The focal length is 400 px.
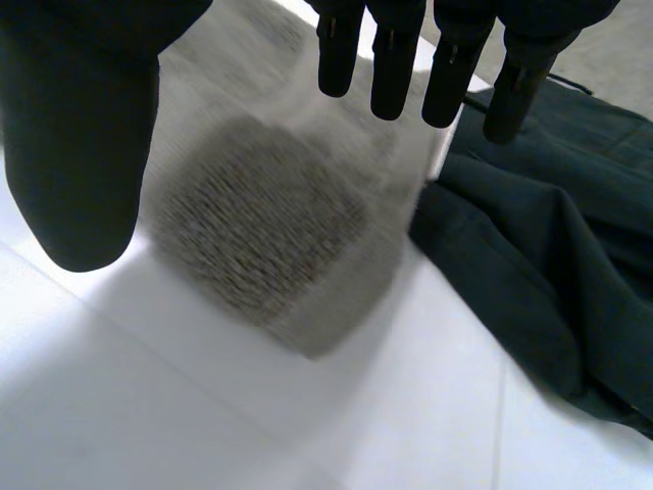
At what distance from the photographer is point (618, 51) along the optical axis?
467 mm

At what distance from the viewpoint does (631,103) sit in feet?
1.61
